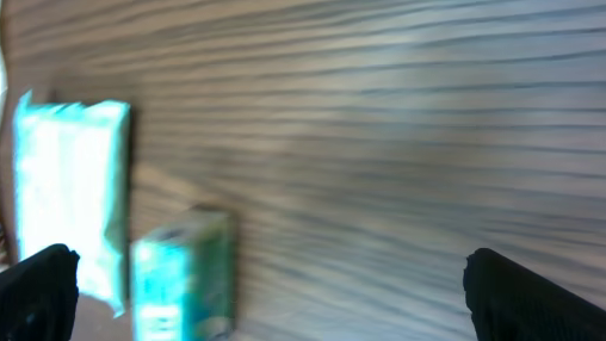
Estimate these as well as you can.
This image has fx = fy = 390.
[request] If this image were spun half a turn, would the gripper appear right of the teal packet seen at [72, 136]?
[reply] no
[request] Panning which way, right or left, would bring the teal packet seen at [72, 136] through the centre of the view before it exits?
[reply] left
